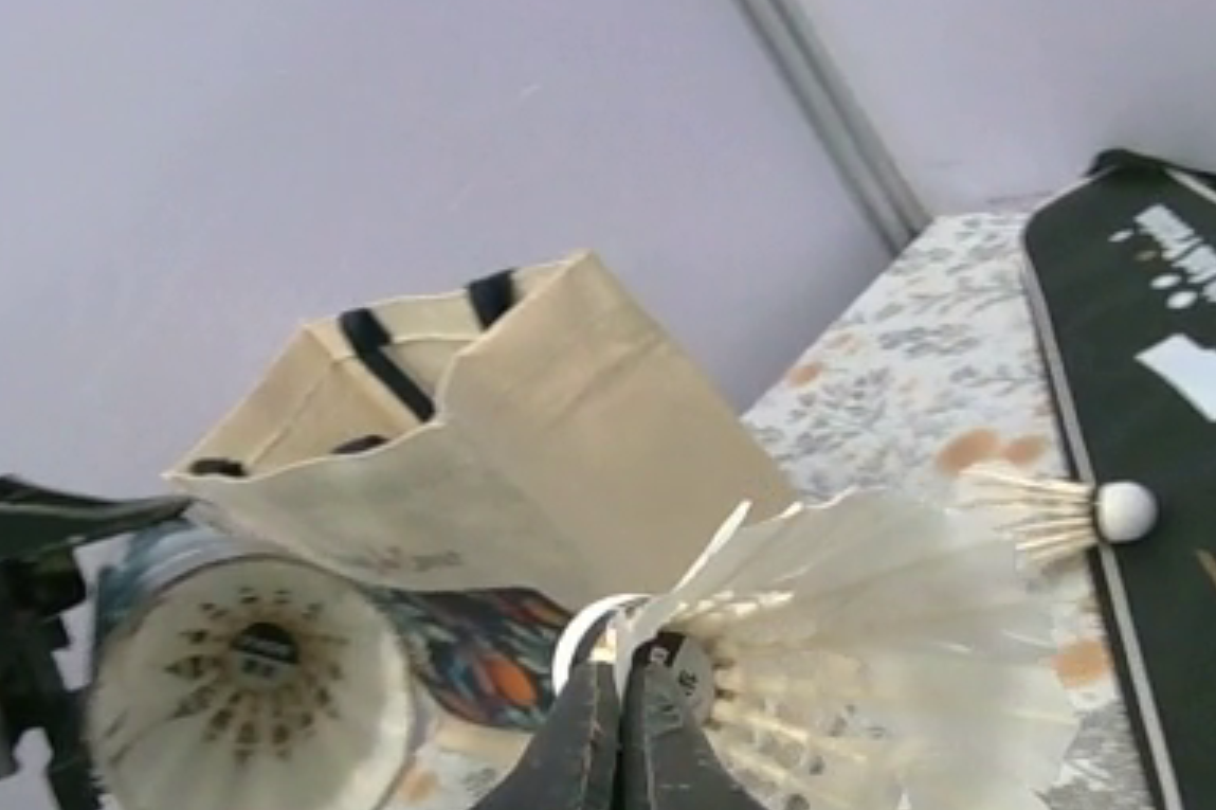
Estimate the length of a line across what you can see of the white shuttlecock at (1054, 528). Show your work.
Actual size ~ 3.8 cm
Endpoints: (1051, 562), (1060, 480)
Size in pixels = sqrt((1060 - 1051)**2 + (562 - 480)**2) = 82 px
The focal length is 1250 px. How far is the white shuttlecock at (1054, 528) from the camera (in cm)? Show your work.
Depth = focal length * actual size / size in pixels = 1250 * 3.8 / 82 = 57.9 cm
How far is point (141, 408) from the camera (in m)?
0.80
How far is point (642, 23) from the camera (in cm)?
91.0
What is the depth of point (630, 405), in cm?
55.9
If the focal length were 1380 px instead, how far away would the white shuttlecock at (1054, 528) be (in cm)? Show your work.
Depth = focal length * actual size / size in pixels = 1380 * 3.8 / 82 = 64.0 cm
